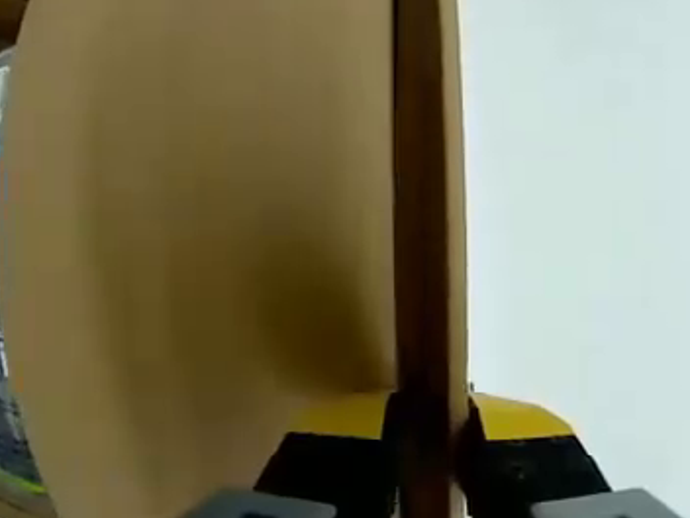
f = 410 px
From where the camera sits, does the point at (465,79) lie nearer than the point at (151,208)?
no

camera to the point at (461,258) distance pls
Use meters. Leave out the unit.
0.100

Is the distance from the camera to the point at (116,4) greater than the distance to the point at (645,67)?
no

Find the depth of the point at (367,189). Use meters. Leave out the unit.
0.135

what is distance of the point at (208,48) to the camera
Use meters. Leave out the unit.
0.137

